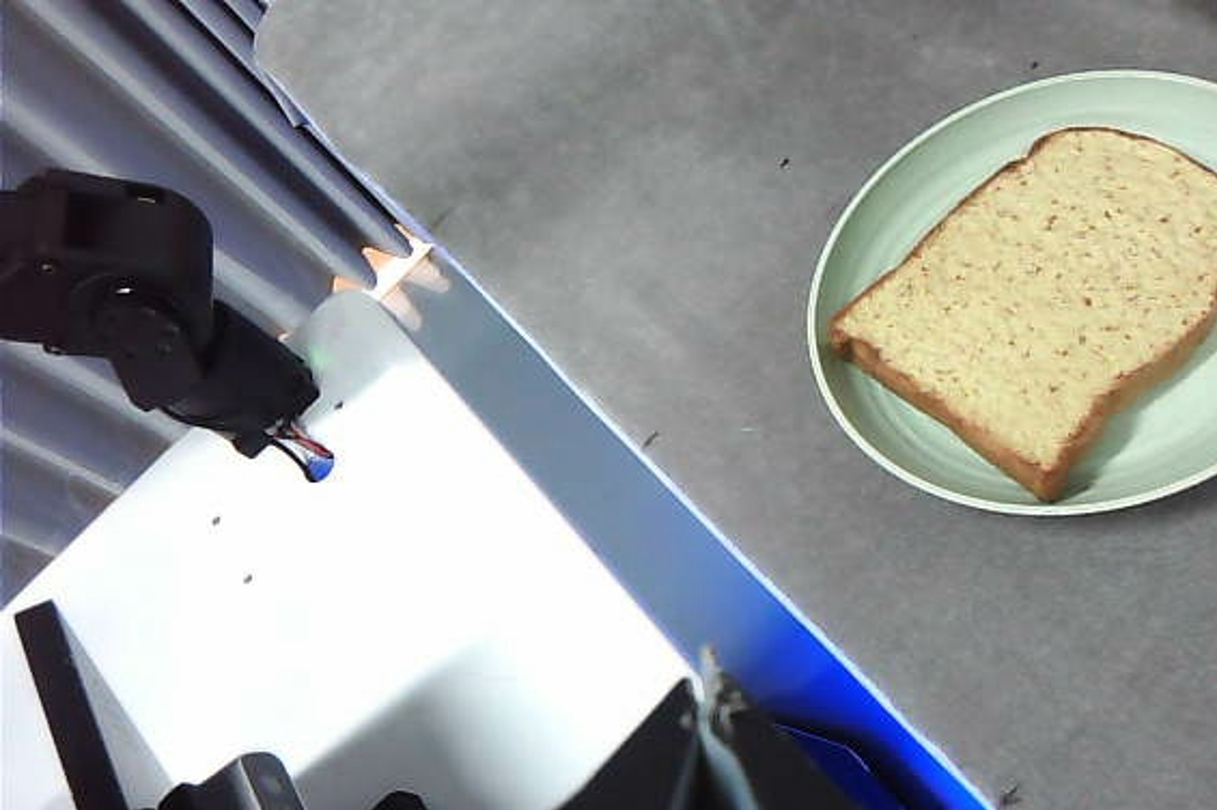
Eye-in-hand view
**Question:** Is the breadth of the bread smaller than 290 millimeters?
**Answer:** Yes.

